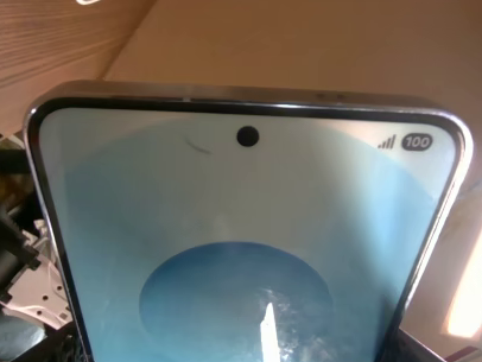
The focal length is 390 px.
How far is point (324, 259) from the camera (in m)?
0.07
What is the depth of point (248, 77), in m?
0.80
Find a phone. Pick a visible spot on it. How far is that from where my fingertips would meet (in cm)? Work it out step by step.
Where the fingertips would meet: pixel (229, 341), depth ≈ 9.5 cm
Phone: pixel (247, 203), depth ≈ 6.7 cm
Ahead = object depth - fingertip depth = 6.7 - 9.5 = -2.8 cm
Right of the fingertips ≈ 0.3 cm
Down from the fingertips ≈ -3.4 cm
Total distance = sqrt(ahead^2 + right^2 + down^2) = sqrt((-2.8)^2 + 0.3^2 + (-3.4)^2) = 4.4 cm
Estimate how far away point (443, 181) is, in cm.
6.5
